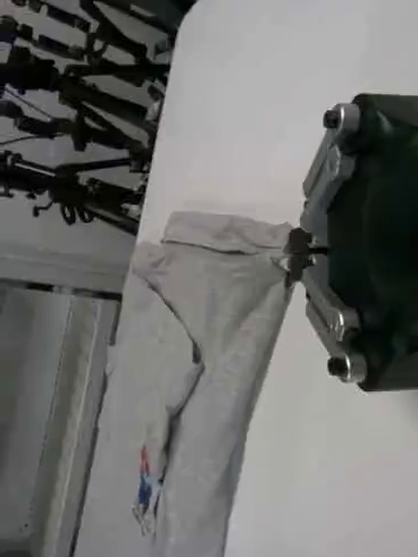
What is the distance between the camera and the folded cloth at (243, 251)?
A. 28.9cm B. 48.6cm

A.

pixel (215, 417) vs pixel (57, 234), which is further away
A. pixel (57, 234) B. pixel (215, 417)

A.

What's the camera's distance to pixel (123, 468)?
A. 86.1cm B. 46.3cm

B.

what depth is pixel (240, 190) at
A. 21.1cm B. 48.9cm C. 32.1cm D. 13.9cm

C.

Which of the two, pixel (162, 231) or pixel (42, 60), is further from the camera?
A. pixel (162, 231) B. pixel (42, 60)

B.

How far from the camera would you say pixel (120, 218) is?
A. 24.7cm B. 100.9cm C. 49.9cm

B.

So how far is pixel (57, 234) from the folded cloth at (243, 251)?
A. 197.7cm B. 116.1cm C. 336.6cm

B.

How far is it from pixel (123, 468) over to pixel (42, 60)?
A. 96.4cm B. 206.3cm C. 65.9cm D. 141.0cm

A.

